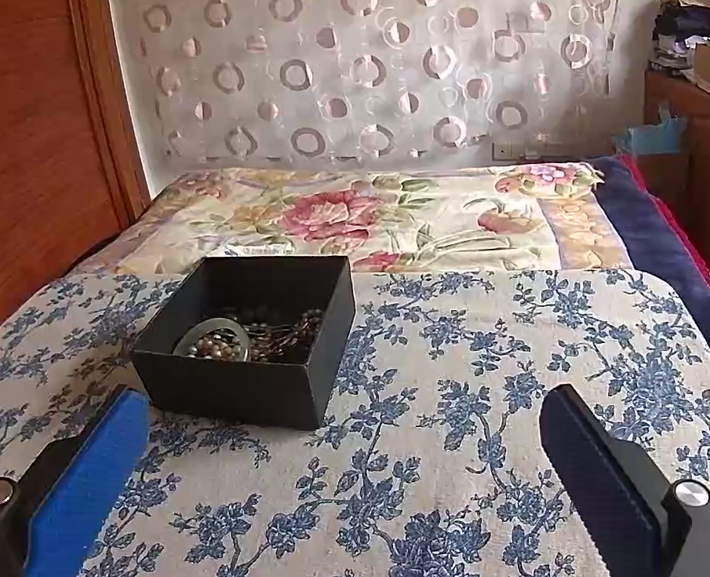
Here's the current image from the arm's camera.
[INFO] pixel (453, 560) distance to camera: 21 centimetres
[INFO] depth at pixel (602, 135): 193 centimetres
[INFO] pixel (456, 237) camera depth: 112 centimetres
[INFO] range to pixel (176, 100): 214 centimetres
[INFO] range to pixel (94, 178): 126 centimetres
[INFO] farther target (pixel (78, 512), pixel (200, 339)): pixel (200, 339)
